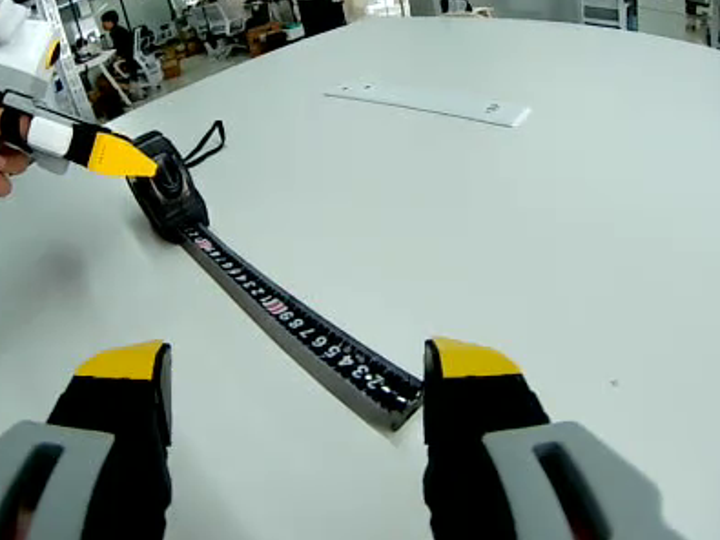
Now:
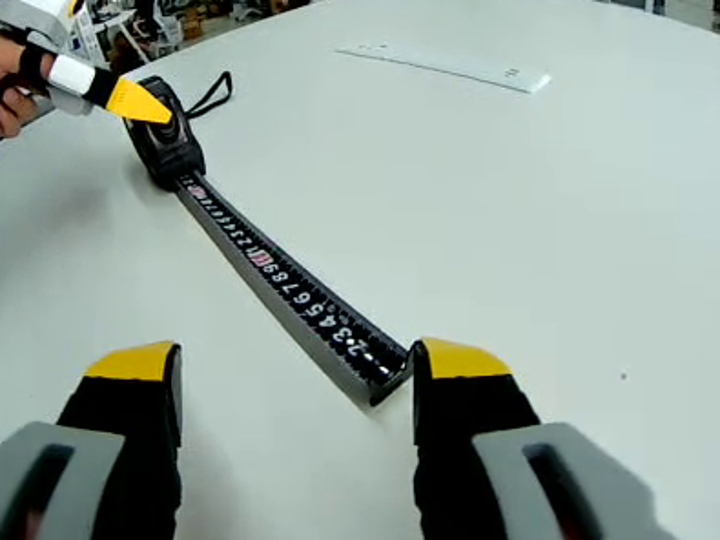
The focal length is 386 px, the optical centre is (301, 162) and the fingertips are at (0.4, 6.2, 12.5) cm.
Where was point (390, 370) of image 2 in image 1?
[407, 399]
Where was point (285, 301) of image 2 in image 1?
[304, 346]
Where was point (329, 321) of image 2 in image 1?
[346, 361]
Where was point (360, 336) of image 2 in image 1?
[376, 371]
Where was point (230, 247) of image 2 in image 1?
[244, 297]
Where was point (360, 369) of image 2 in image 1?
[380, 400]
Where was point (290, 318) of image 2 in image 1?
[310, 360]
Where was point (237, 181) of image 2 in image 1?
[241, 230]
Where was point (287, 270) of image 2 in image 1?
[302, 317]
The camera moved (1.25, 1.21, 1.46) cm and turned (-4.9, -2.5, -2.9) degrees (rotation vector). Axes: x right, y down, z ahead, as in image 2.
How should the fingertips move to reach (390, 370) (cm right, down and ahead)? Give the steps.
In image 1: (407, 399)
Lens distortion: too large to triangulate
Estimated depth ≈ 13.1 cm
Right of the camera ≈ 3.5 cm
Down from the camera ≈ 8.1 cm
From the fingertips = (right, down, depth) - fingertips = (3.5, 8.1, 13.1) - (0.4, 6.2, 12.5) = (3.1, 1.9, 0.6) cm
Between the fingers? no
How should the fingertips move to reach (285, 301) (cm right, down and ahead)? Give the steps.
In image 1: (304, 346)
Lens distortion: large, but it mostly cancels out here
Corrected for the turn = (304, 346) rotated by (4.9, 2.5, 2.9) degrees = (312, 307)
Disparity in x = 312 - 285 = 27 px
Pixels from centre = 312 - 301 = 11 px
Depth = (focal length * move right - pixels from centre * move ahead) / disparity = (386 * 1.25 - 11 * 1.46) / 27 = (482.5 - 16.06) / 27 = 466.44 / 27 = 17.3 cm
Right of the camera ≈ -0.7 cm
Down from the camera ≈ 6.6 cm
From the fingertips = (right, down, depth) - fingertips = (-0.7, 6.6, 17.3) - (0.4, 6.2, 12.5) = (-1.1, 0.4, 4.8) cm
Between the fingers? no
